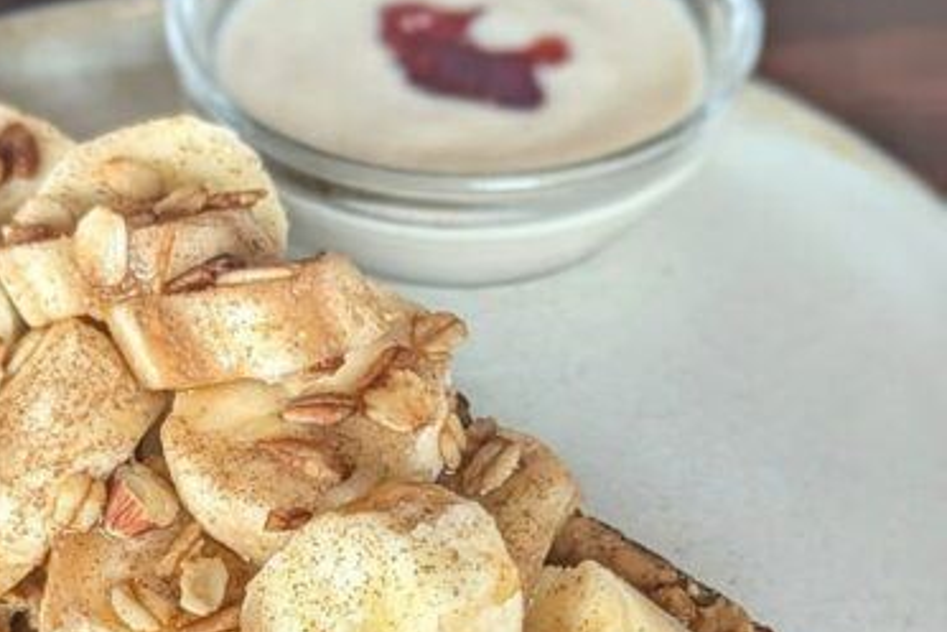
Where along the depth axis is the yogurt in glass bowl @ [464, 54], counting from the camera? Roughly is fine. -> 518 millimetres
